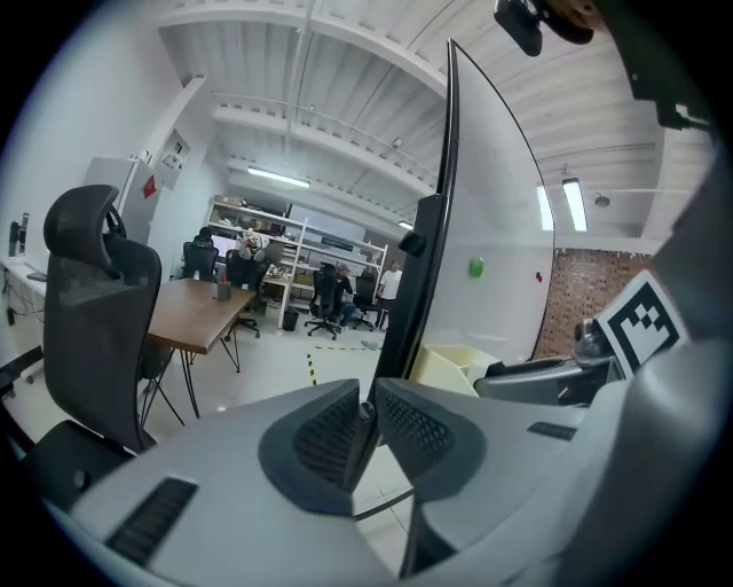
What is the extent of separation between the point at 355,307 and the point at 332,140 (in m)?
3.051

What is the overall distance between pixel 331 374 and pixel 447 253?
2089mm

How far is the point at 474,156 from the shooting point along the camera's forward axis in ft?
0.739

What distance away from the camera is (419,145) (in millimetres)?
1980

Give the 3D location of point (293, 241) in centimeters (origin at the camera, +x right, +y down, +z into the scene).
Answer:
(-174.6, -119.6, 384.7)

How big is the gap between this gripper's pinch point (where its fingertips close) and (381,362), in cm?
11.8

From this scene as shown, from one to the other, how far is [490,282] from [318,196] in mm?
4753

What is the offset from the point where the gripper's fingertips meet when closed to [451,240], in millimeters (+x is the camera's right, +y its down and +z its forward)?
(107, -123, 107)

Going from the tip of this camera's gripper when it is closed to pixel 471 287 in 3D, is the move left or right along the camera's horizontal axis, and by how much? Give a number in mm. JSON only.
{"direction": "right", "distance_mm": 162}

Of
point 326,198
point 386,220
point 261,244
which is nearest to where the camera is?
point 261,244

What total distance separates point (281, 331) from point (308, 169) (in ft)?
11.067

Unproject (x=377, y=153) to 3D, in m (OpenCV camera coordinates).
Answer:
(0.164, -2.253, 2.369)

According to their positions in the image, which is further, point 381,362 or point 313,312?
point 313,312

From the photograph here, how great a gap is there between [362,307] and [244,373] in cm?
291.1

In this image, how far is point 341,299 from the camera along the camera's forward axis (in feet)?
11.160

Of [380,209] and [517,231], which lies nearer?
[517,231]

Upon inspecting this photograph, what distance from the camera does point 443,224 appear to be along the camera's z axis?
0.606ft

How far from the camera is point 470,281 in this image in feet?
0.833

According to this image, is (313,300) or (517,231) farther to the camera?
(313,300)

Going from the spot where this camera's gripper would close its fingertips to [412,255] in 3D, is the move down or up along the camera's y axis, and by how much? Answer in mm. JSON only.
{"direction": "up", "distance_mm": 96}

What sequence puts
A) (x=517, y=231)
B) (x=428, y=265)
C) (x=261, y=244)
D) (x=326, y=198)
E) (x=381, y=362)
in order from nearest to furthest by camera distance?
(x=428, y=265) → (x=381, y=362) → (x=517, y=231) → (x=261, y=244) → (x=326, y=198)

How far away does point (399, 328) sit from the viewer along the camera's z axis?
0.204m

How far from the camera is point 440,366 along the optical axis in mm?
180

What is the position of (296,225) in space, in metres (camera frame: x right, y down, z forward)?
(-1.633, -1.523, 3.666)

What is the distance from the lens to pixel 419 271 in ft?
0.625

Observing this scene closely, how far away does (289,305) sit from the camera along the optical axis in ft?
12.178

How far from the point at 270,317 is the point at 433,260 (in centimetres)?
346.0
